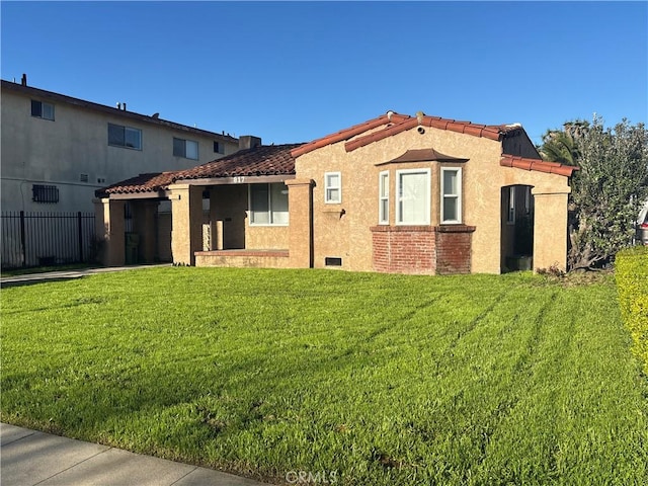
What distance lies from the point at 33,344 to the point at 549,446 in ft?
20.6

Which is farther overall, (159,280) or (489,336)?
(159,280)

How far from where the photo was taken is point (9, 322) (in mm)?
8195

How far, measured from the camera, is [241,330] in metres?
7.16

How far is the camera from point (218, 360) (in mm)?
5691

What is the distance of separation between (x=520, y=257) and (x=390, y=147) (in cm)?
485

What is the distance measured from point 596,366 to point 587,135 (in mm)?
10850

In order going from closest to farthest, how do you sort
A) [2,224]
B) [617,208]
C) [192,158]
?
[617,208] → [2,224] → [192,158]

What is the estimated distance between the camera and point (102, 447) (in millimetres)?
3855

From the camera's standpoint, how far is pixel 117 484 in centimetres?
333

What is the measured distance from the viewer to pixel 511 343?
6.19 metres

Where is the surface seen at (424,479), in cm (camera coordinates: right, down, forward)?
(64, 151, 318)

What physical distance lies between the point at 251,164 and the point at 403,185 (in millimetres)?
6446

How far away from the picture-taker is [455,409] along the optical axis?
4.20 meters

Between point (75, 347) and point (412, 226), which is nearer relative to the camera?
point (75, 347)

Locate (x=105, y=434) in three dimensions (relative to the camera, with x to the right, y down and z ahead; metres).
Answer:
(-1.74, 1.53, 3.98)

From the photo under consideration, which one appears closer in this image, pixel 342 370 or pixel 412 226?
pixel 342 370

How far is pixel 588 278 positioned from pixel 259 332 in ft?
27.9

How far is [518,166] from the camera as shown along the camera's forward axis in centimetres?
1277

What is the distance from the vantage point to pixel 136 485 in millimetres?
3297

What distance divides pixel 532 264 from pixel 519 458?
1160 cm

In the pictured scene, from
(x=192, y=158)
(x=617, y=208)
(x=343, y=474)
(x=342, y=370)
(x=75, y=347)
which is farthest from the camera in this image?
(x=192, y=158)

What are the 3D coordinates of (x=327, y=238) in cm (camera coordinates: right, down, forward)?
(11, -14, 1577)
